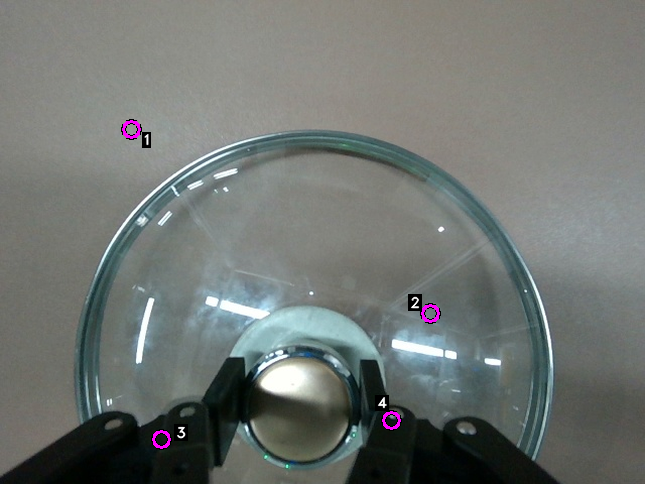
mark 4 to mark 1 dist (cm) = 21.0
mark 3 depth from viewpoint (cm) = 10.8
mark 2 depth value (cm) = 20.9
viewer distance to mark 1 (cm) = 22.6
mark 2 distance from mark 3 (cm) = 14.5
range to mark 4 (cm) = 11.3
